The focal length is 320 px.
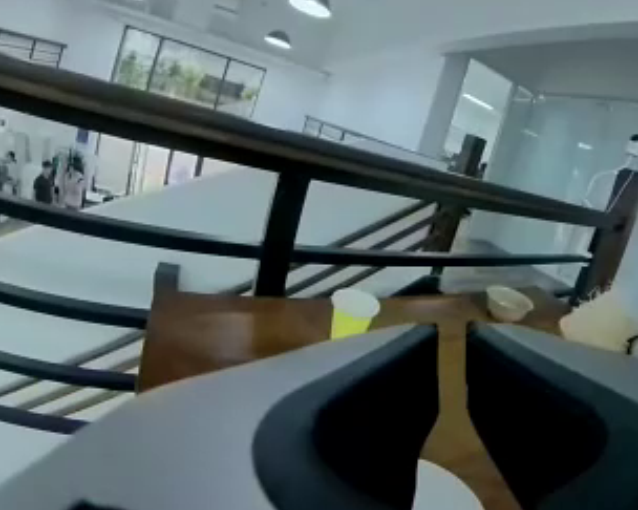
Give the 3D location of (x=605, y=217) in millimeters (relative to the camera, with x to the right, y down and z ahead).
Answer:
(1322, -113, 1092)

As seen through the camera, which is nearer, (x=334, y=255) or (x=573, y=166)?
(x=334, y=255)

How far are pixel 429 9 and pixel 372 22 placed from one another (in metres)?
1.496

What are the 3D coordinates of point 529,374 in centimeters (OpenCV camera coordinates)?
(5.4, 3.6, 7.5)

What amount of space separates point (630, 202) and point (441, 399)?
1.724 metres

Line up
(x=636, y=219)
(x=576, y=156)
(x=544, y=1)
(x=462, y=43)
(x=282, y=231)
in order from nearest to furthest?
(x=282, y=231), (x=636, y=219), (x=544, y=1), (x=462, y=43), (x=576, y=156)

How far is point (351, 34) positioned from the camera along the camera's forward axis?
4592 mm

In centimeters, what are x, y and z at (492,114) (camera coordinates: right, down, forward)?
(239.6, -200.5, 378.6)

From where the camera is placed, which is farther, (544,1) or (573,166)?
(573,166)

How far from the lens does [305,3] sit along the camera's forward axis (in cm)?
341.2

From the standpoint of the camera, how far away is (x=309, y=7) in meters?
3.470

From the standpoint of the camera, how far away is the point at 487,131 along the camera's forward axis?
152.98 inches

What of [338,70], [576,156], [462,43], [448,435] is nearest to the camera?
[448,435]

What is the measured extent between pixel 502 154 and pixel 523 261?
12.803 feet

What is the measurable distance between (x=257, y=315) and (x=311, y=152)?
303mm

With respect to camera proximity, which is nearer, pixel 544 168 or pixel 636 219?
pixel 636 219

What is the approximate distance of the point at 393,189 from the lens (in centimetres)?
69.2

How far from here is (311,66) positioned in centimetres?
519.2

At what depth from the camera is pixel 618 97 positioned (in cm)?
250.9

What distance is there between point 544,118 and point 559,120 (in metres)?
0.274

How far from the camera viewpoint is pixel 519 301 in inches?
26.77

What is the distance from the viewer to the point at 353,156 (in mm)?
626

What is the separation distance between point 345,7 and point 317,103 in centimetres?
173.9
